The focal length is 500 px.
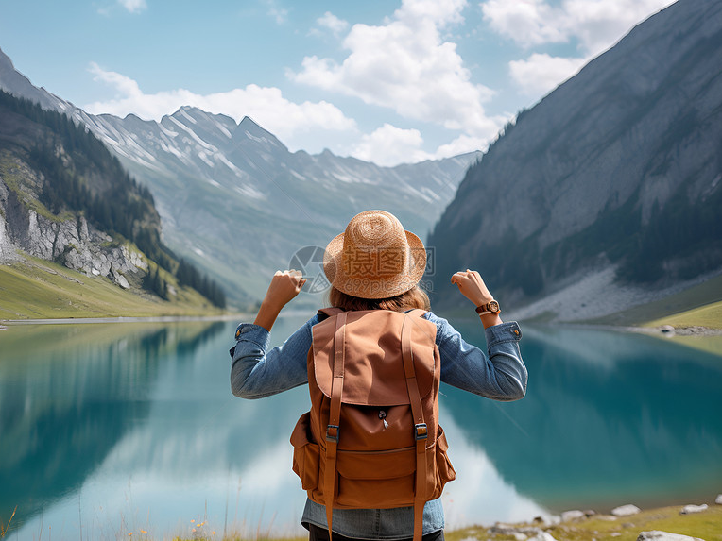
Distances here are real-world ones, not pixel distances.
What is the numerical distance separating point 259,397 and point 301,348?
454 millimetres

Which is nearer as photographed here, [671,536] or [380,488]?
[380,488]

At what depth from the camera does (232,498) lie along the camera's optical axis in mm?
15989

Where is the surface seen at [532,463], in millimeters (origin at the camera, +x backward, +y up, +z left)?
(-18516, -7206, -6404)

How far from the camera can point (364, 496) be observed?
7.38 feet

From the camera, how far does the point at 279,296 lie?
2.51m

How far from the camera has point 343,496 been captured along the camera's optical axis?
7.41 ft

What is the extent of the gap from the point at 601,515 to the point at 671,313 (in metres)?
62.4

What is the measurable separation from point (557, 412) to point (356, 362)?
26.8 meters

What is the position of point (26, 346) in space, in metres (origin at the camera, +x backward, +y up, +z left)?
(-48.40, -7.38, 32.54)

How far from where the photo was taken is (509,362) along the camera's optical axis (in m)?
2.45

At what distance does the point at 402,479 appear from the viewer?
2.26 metres

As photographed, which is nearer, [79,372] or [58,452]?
[58,452]

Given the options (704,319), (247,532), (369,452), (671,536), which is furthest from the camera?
(704,319)

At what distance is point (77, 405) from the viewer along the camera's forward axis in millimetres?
26682

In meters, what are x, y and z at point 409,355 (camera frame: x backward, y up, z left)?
(-2.13, -0.37, -0.21)

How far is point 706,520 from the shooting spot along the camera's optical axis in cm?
1066

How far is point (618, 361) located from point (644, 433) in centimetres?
2013

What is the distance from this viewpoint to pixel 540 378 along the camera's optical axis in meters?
34.5

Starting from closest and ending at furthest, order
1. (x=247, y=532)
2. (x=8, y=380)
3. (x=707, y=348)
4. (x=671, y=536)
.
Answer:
(x=671, y=536) < (x=247, y=532) < (x=8, y=380) < (x=707, y=348)

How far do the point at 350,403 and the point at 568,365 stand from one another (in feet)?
135

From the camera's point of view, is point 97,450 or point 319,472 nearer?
point 319,472

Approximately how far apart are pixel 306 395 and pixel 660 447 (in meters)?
21.0
